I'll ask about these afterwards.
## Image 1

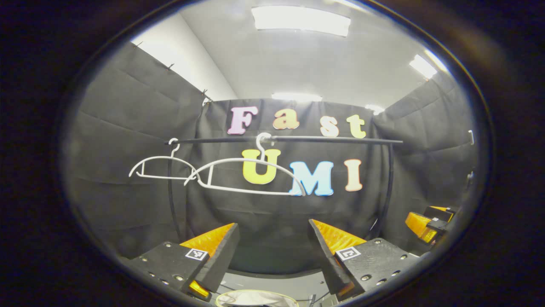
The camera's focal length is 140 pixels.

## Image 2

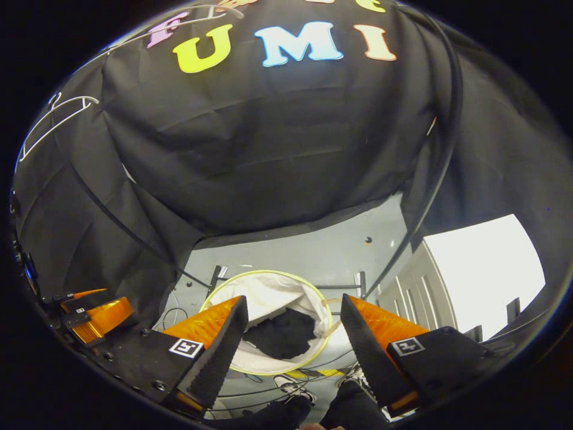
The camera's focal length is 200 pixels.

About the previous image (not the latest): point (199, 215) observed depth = 99.2cm
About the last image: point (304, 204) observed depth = 110.2cm
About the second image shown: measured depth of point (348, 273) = 97.3cm
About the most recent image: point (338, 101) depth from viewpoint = 68.4cm
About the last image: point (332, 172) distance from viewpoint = 96.5cm
